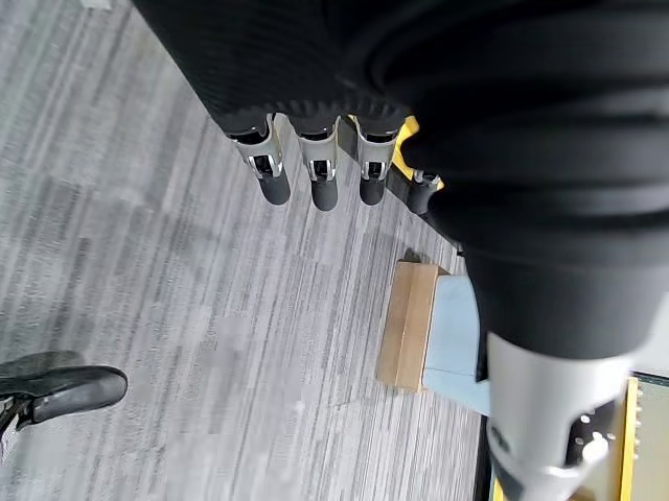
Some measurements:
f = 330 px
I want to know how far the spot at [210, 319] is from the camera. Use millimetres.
The spot at [210, 319] has a depth from the camera of 617 millimetres.

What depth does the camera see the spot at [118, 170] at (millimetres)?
Looking through the camera, the spot at [118, 170] is about 503 millimetres away.

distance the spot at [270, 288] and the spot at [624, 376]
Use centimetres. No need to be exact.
The spot at [270, 288] and the spot at [624, 376] are 68 centimetres apart.

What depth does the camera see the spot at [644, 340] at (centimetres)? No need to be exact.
The spot at [644, 340] has a depth from the camera of 6 centimetres.

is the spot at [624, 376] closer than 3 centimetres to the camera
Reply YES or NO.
NO

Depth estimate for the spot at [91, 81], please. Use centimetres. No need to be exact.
Relative to the camera, the spot at [91, 81] sits at a depth of 48 centimetres.

